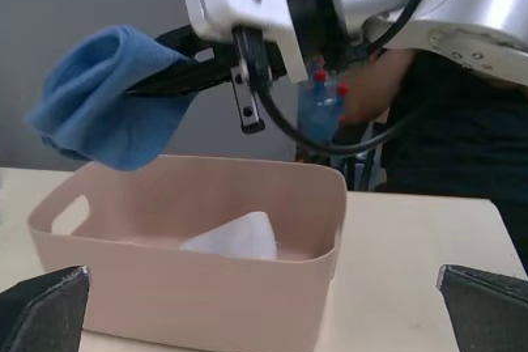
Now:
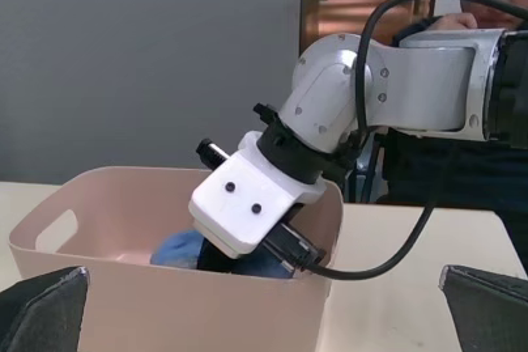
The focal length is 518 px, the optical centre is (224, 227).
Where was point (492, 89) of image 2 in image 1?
moved
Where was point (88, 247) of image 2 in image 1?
[100, 231]
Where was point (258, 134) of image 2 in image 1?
moved
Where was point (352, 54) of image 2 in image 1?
moved
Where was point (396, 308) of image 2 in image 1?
[396, 291]
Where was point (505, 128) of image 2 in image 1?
moved
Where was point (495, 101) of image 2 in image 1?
moved
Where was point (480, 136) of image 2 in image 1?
moved
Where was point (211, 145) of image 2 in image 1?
moved
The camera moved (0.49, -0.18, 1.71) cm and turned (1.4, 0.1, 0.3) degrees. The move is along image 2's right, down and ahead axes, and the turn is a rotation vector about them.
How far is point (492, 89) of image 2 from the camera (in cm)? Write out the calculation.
In image 1: it moved, so can't triangulate
Depth by eye ≈ 27.0 cm
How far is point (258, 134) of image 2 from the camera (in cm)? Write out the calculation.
In image 1: it moved, so can't triangulate
Depth by eye ≈ 32.9 cm
